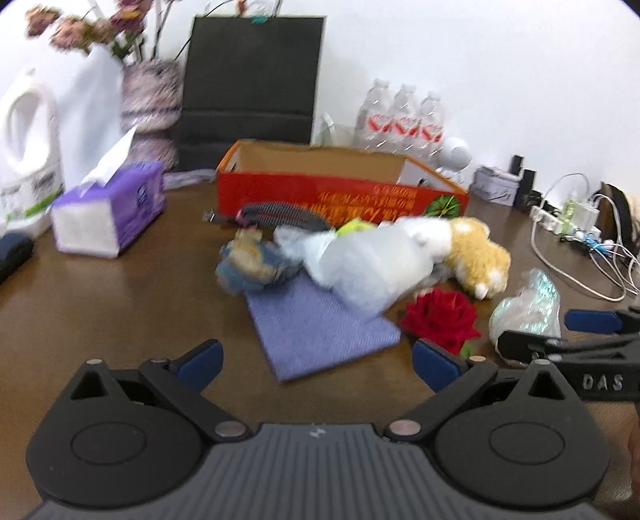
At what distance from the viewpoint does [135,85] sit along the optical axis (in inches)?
15.76

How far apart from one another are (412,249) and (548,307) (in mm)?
128

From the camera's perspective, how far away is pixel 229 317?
0.218 metres

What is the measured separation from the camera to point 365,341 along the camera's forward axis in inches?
8.07

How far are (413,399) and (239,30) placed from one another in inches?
23.14

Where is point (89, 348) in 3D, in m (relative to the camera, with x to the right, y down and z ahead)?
(-0.168, 0.058, 0.165)

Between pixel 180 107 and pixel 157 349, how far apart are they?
0.502 meters

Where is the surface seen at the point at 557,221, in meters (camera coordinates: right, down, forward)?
(0.550, -0.110, 0.525)

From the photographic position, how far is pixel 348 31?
0.482 metres

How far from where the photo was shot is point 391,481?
0.141ft

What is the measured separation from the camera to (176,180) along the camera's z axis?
0.455m

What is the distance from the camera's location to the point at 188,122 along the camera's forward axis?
0.459 metres

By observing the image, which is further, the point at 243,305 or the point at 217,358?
the point at 243,305

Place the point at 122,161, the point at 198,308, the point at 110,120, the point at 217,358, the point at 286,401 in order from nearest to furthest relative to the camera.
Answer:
the point at 217,358, the point at 286,401, the point at 198,308, the point at 122,161, the point at 110,120

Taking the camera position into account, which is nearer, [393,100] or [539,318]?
[539,318]

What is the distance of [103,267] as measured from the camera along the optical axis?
9.60 inches

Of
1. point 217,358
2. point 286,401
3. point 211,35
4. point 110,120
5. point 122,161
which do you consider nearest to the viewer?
point 217,358

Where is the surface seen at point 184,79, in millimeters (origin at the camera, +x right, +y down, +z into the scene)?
(-242, -339, 417)

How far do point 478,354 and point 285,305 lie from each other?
0.524 ft

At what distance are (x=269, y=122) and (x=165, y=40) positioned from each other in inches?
13.48

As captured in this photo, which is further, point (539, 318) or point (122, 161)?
point (122, 161)

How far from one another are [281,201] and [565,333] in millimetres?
353

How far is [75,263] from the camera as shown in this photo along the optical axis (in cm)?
24.2
